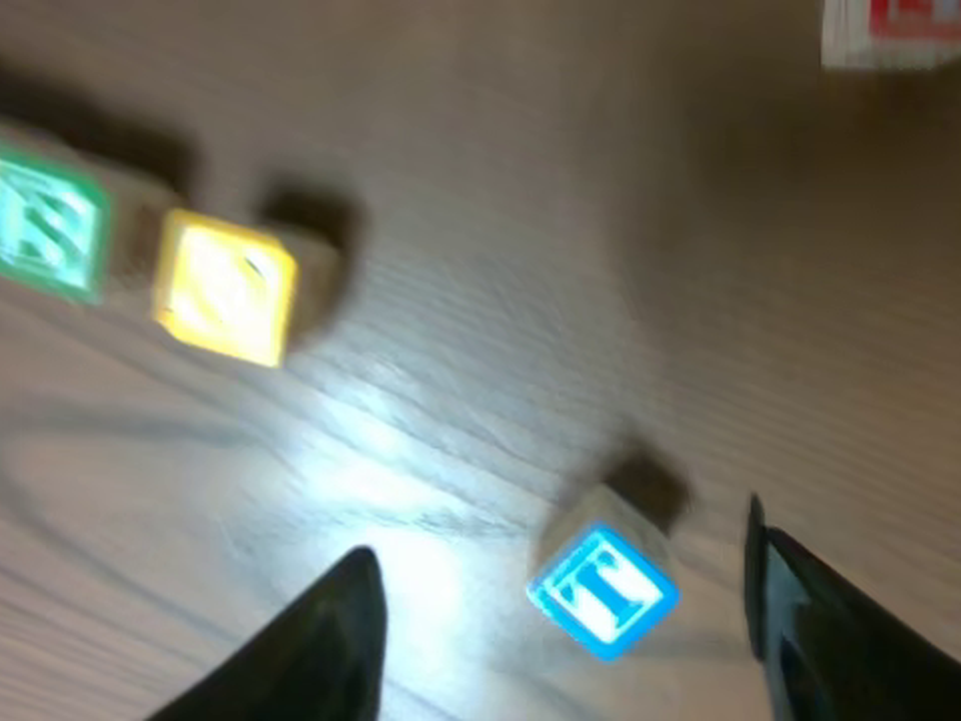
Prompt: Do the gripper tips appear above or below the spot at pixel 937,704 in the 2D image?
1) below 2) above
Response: 2) above

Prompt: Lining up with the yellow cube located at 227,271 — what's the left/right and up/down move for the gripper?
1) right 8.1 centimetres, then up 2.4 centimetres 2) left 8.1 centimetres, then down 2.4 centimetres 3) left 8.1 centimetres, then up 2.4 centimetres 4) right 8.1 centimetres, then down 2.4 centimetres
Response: 3) left 8.1 centimetres, then up 2.4 centimetres

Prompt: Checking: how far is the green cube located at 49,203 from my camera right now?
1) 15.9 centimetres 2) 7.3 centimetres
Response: 1) 15.9 centimetres

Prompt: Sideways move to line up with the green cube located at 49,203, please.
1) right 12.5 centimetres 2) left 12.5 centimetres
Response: 2) left 12.5 centimetres

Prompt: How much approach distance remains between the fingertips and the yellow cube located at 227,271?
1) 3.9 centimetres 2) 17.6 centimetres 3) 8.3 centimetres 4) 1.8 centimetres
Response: 3) 8.3 centimetres

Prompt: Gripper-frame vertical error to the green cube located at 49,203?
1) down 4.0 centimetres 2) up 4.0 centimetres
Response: 2) up 4.0 centimetres

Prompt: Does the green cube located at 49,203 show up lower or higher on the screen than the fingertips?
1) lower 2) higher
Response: 2) higher

